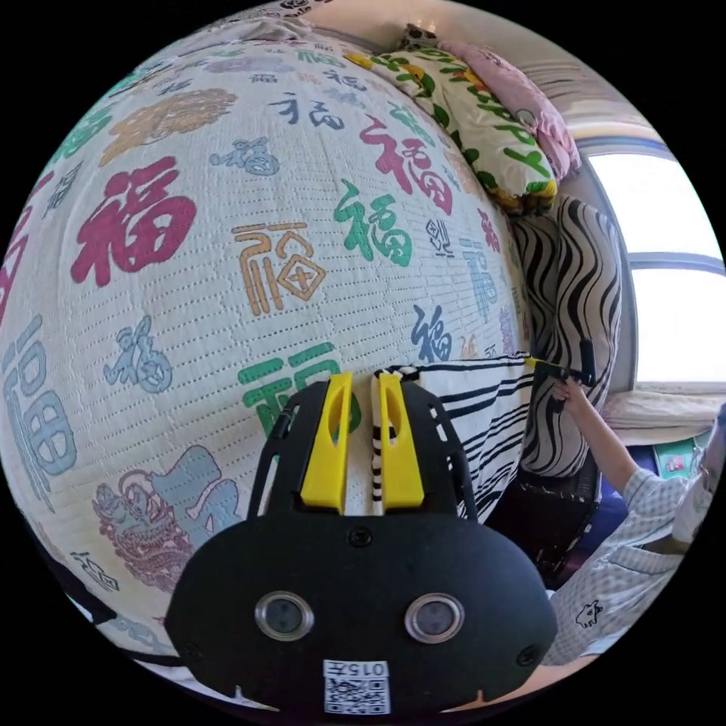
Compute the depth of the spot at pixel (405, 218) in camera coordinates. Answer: 22.9cm.
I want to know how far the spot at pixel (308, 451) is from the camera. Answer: 7.6cm.
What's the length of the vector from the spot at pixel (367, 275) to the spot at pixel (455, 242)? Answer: 22.0cm.
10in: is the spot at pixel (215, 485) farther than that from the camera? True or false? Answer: False.
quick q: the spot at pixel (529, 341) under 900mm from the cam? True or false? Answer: True.
